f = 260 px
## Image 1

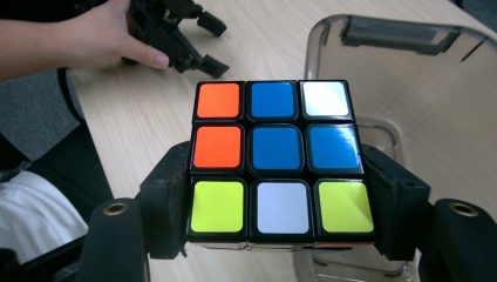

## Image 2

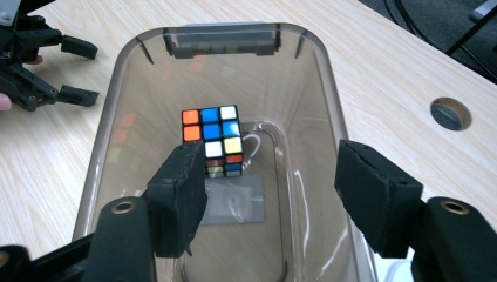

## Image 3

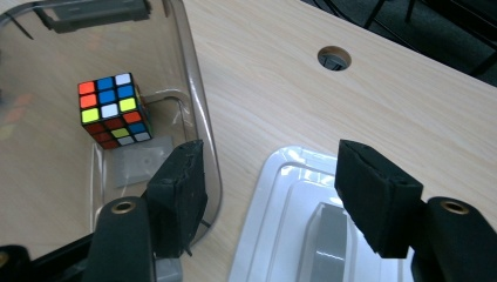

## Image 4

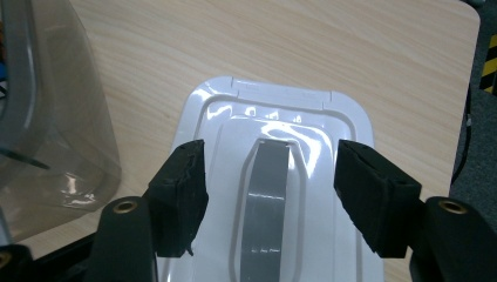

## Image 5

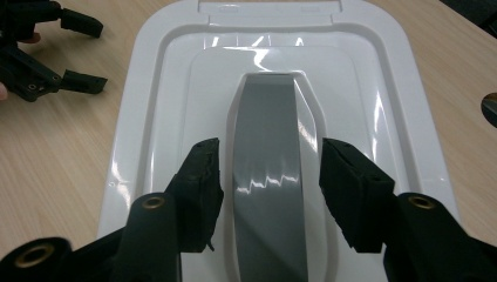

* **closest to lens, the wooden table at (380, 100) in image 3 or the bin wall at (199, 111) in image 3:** The bin wall
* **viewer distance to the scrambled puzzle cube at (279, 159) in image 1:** 7.4 cm
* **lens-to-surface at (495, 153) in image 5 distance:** 26.9 cm
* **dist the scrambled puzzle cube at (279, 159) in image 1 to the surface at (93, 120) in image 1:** 33.5 cm
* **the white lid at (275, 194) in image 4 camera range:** 16.1 cm
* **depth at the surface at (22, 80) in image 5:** 23.0 cm
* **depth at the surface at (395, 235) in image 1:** 6.3 cm
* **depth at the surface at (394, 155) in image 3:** 30.2 cm
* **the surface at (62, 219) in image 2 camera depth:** 27.2 cm
